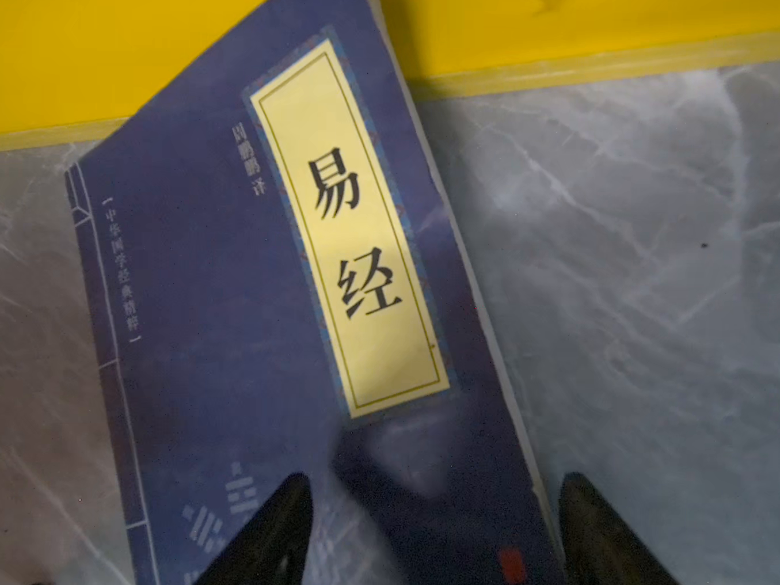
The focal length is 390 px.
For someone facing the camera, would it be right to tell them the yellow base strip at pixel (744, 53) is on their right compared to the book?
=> no
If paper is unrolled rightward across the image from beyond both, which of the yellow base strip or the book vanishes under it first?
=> the book
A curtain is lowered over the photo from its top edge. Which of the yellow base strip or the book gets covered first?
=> the yellow base strip
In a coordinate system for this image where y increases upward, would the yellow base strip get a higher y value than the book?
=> yes
